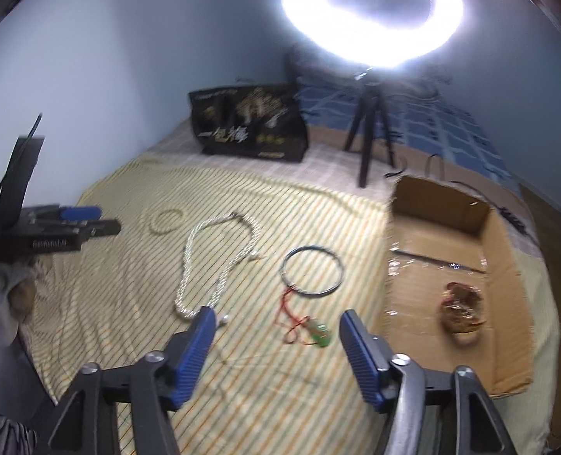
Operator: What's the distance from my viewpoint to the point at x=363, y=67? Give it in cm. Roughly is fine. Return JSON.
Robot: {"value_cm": 30}
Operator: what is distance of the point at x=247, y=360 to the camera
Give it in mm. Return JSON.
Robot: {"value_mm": 196}
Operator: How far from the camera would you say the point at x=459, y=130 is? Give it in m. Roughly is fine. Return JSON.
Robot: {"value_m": 0.70}
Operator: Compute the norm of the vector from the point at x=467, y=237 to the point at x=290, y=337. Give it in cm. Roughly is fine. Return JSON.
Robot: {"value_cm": 29}
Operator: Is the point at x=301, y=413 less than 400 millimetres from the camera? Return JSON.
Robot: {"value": true}
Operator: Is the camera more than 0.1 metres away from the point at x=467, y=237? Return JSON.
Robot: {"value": true}
